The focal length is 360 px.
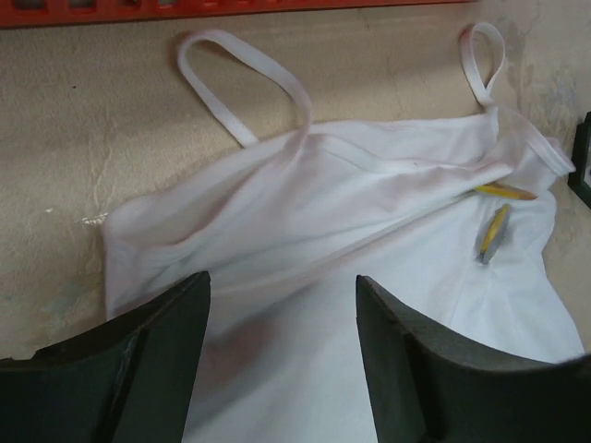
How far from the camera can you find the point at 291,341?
0.557 ft

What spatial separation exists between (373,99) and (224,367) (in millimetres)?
164

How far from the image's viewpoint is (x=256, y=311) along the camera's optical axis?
16.2 centimetres

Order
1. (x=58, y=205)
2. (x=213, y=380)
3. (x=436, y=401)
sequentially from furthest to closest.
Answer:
1. (x=213, y=380)
2. (x=58, y=205)
3. (x=436, y=401)

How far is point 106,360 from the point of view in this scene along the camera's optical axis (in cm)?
7.1

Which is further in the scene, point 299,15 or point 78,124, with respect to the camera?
point 299,15

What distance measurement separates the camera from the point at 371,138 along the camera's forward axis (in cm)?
20.1

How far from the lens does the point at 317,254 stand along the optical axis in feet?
0.59

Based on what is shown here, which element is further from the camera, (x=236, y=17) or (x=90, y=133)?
(x=236, y=17)

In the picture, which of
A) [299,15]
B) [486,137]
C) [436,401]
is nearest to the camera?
[436,401]

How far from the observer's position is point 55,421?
0.186 ft

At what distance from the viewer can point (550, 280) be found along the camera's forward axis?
29.9 cm

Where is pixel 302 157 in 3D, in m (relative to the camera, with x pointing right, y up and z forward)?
(0.000, 0.033, 0.177)

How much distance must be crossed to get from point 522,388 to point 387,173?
0.17 m

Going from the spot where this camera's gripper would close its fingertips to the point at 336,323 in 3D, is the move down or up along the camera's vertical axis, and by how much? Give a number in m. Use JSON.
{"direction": "down", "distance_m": 0.026}

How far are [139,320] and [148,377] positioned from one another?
0.047ft

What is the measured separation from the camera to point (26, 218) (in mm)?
123

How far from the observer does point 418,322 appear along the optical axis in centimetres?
9.4

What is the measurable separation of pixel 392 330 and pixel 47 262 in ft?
0.39

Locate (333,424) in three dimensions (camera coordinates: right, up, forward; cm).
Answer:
(1.6, -10.0, 17.9)

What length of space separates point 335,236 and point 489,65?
202 millimetres

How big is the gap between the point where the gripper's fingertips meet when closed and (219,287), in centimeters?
2.8

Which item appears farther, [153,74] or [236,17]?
[236,17]

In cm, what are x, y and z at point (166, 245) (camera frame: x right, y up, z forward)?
(-5.4, -0.8, 14.3)

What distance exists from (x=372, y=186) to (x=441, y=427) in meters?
0.15

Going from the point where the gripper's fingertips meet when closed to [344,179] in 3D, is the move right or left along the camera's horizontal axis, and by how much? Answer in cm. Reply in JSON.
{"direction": "right", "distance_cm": 3.1}

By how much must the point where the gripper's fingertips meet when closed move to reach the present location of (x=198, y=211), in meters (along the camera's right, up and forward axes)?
(-0.036, 0.030, 0.004)
